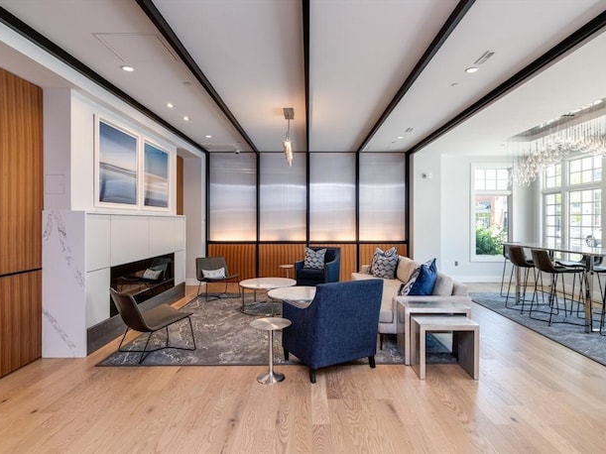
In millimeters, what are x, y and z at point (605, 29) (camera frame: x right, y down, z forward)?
(2244, -1467, 2547)

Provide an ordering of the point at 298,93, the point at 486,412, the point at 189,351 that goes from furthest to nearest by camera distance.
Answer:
the point at 298,93
the point at 189,351
the point at 486,412

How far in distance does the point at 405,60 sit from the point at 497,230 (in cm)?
568

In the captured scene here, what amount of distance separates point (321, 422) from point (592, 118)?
5.55m

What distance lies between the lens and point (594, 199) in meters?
6.01

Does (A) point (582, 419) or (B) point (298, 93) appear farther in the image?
(B) point (298, 93)

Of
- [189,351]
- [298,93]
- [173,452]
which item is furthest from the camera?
[298,93]

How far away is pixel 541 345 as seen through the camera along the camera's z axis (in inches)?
147

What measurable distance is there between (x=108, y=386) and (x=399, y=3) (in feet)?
12.2

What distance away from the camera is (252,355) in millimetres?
3449

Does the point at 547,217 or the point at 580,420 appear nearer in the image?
the point at 580,420

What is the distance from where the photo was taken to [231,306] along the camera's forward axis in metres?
5.42

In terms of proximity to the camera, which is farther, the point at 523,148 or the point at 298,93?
the point at 523,148

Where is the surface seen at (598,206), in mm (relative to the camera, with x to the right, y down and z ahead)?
(5104, -351, 5931)

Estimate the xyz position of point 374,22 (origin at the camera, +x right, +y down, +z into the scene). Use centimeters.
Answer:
(55, -158, 265)

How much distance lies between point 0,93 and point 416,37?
3.58m

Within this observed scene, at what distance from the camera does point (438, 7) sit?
2.47 m

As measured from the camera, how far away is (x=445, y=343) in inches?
150

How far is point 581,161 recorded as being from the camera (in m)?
6.28

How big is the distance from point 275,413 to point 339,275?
171 inches

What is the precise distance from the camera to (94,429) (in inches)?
88.4

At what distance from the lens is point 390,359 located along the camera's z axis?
132 inches

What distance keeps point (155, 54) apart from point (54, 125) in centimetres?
129
